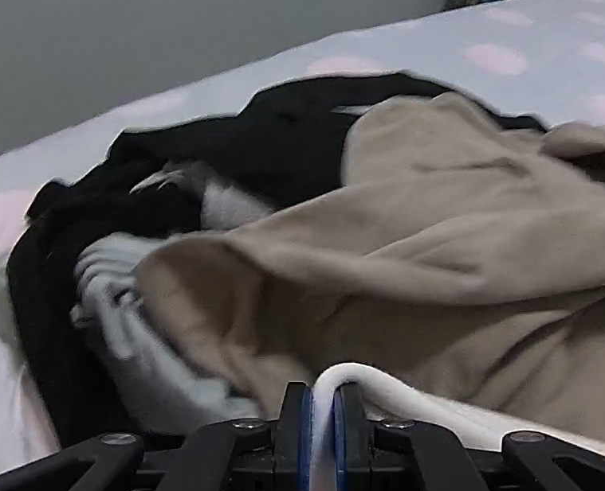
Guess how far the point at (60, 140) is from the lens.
42.8 centimetres
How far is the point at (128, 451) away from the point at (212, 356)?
10.1 centimetres
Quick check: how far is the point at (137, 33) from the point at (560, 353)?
122.3 centimetres
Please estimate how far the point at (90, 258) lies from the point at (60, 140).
24.2 centimetres
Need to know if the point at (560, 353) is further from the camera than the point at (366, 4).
No
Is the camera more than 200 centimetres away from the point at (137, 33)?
No
